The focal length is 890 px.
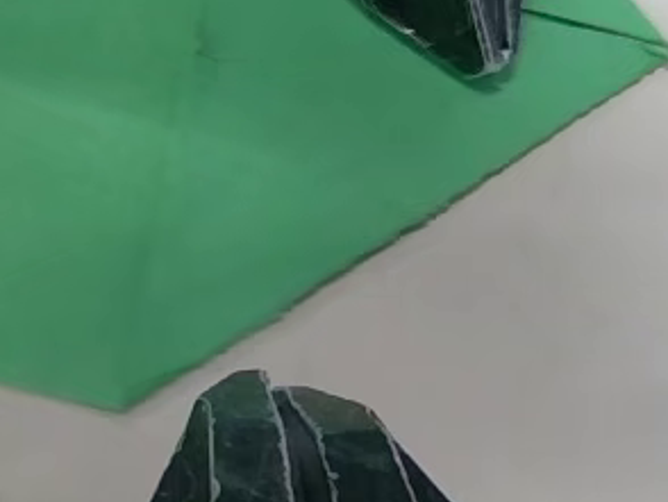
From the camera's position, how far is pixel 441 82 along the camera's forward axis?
0.454 ft

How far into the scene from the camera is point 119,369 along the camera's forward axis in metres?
0.110

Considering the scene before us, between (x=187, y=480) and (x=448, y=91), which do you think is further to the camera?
(x=448, y=91)

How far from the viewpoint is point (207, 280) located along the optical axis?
0.385 feet

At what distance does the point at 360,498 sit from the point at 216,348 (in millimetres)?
48

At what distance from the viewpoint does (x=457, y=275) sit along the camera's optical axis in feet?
0.416

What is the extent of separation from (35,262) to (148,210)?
0.66 inches

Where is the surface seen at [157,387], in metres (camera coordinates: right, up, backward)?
(-0.022, -0.017, -0.111)

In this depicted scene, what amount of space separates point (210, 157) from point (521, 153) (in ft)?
0.154

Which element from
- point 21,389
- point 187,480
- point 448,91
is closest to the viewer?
point 187,480

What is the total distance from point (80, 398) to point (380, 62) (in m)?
0.067

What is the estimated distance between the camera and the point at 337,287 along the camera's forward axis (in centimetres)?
12.1

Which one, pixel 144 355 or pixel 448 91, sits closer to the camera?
pixel 144 355

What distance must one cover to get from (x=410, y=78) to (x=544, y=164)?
0.078 ft

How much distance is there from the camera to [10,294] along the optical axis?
11.0 centimetres

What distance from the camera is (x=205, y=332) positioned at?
11.4cm

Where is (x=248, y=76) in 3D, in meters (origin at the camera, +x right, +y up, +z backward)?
(-0.013, 0.025, -0.131)

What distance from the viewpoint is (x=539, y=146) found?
139 mm

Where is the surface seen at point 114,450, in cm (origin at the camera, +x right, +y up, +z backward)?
(-2.7, -2.5, -10.7)

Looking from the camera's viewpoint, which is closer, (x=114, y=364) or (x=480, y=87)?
(x=114, y=364)

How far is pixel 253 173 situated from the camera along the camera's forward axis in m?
0.125

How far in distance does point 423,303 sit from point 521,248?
1.8 centimetres

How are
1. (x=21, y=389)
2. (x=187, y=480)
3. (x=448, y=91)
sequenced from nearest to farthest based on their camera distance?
(x=187, y=480) < (x=21, y=389) < (x=448, y=91)
